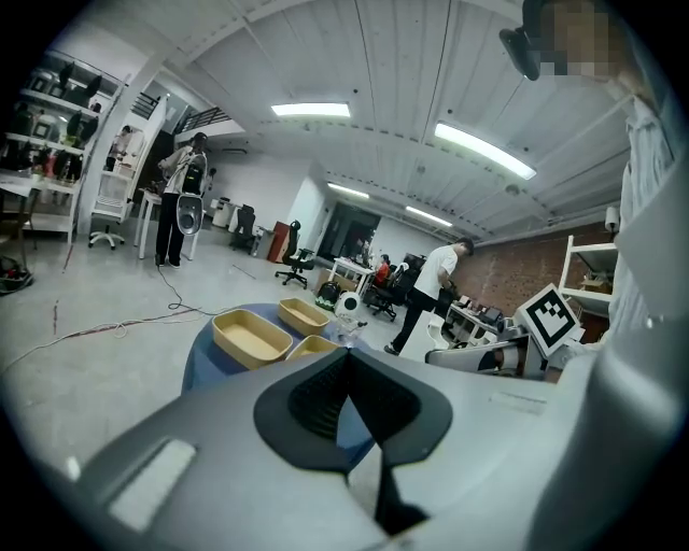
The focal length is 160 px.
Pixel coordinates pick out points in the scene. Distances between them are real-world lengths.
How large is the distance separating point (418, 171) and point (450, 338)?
3.572m

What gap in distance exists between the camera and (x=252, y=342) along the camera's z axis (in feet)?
1.036

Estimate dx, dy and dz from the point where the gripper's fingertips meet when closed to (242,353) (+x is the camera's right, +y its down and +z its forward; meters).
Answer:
(-0.195, 0.095, 0.134)

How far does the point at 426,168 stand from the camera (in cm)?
246.3

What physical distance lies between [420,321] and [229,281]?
2.292m

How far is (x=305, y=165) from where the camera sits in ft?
11.862

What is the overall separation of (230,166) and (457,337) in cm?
762.1

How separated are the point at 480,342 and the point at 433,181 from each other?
292.7 centimetres

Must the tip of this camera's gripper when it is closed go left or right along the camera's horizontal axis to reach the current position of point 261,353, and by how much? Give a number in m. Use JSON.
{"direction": "left", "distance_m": 0.191}

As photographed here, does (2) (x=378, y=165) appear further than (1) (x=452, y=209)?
No

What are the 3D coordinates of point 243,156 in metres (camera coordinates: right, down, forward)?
(-3.094, -3.442, 3.778)

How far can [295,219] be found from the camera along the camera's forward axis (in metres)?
3.994

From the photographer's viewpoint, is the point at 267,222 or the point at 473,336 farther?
the point at 267,222

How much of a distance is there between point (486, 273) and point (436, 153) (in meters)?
2.840

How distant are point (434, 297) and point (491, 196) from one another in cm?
240.1

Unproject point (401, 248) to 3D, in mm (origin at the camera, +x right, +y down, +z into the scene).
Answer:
(1614, -699, 4717)

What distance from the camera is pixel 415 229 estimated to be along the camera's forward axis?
4.709 m

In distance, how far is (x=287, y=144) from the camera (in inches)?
125.22

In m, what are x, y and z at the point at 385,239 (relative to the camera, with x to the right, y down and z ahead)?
(1.171, -0.967, 4.796)

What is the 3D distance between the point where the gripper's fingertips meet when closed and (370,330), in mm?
2326

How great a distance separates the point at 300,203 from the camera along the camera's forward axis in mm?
3925

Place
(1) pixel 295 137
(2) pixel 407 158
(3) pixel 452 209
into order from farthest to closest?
(3) pixel 452 209, (1) pixel 295 137, (2) pixel 407 158

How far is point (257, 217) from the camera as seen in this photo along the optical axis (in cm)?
377.0

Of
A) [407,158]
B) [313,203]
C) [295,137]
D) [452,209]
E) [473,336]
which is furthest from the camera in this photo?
[313,203]

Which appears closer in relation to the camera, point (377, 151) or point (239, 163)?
point (377, 151)

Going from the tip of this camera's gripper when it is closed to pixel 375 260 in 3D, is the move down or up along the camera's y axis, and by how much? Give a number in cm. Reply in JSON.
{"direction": "up", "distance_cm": 28.5}

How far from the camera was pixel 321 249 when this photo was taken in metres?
5.050
